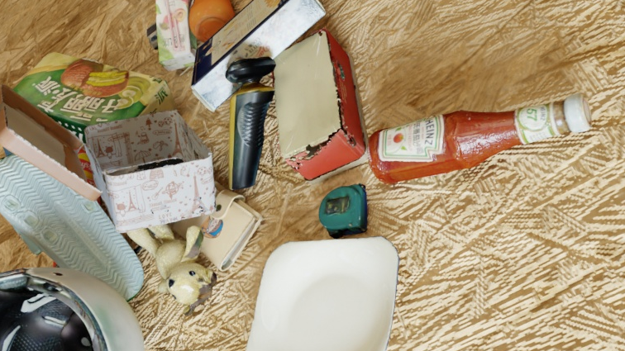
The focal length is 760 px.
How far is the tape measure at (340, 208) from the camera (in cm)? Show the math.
Opposite edges: (341, 186), (341, 237)
Physical size across the view ≈ 5.5 cm
Size in the image = 237 - 186 = 51 px
Depth = focal length × physical size / size in the image = 760 × 5.5 / 51 = 82.0 cm
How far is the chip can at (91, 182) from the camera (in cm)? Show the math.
Opposite edges: (83, 145), (55, 266)
Physical size across the view ≈ 17.9 cm
Size in the image = √((83 - 55)² + (266 - 145)²) = 124 px
Depth = focal length × physical size / size in the image = 760 × 17.9 / 124 = 109.7 cm
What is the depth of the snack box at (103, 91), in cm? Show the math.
Opposite edges: (27, 72), (171, 109)
Physical size across the view ≈ 21.8 cm
Size in the image = √((171 - 27)² + (109 - 72)²) = 149 px
Depth = focal length × physical size / size in the image = 760 × 21.8 / 149 = 111.2 cm
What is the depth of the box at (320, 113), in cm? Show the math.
Opposite edges: (302, 39), (329, 175)
Physical size across the view ≈ 15.9 cm
Size in the image = √((329 - 302)² + (175 - 39)²) = 139 px
Depth = focal length × physical size / size in the image = 760 × 15.9 / 139 = 86.9 cm
